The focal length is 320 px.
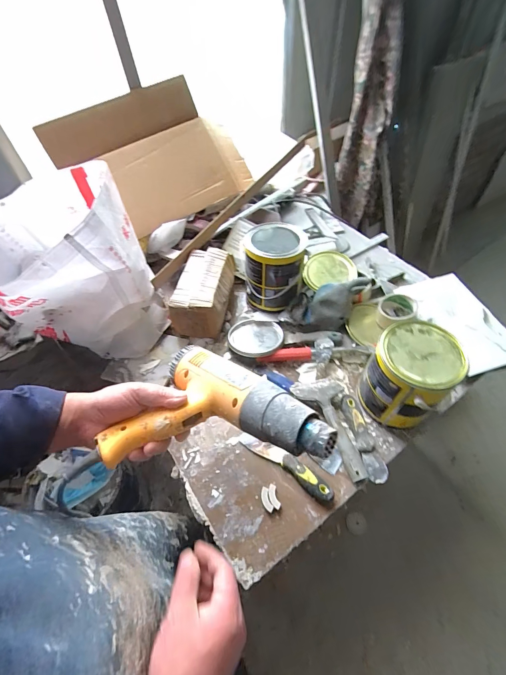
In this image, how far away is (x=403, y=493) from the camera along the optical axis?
118.4cm

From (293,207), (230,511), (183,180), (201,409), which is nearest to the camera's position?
(201,409)

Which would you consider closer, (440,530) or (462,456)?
(440,530)

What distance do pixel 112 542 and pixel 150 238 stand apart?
69.9 cm

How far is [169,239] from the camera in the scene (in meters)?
0.877

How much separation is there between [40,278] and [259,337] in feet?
1.456

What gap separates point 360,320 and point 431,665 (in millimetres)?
1057

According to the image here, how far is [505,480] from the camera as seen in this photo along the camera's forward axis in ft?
4.181

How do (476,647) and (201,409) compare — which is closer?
(201,409)

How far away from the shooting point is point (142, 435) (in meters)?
0.377

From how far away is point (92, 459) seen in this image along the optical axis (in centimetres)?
36.4

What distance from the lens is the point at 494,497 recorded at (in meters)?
1.231

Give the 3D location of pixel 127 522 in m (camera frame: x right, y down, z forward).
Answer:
(-0.185, 0.273, 0.471)

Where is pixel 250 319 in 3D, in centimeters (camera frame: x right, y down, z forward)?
(-0.7, -4.5, 80.2)

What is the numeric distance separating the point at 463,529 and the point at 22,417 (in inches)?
54.35

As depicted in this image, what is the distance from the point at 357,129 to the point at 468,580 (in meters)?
1.534

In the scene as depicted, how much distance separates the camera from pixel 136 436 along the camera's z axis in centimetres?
37.5

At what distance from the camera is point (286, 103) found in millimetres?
1274

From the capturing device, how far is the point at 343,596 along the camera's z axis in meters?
1.067

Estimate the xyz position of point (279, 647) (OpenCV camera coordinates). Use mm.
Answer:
(84, 973, 1003)

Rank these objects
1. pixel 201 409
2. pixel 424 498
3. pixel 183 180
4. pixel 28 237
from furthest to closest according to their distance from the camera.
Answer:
pixel 424 498
pixel 183 180
pixel 28 237
pixel 201 409

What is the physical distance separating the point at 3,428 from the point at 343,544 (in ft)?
3.923

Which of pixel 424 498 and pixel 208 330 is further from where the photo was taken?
pixel 424 498
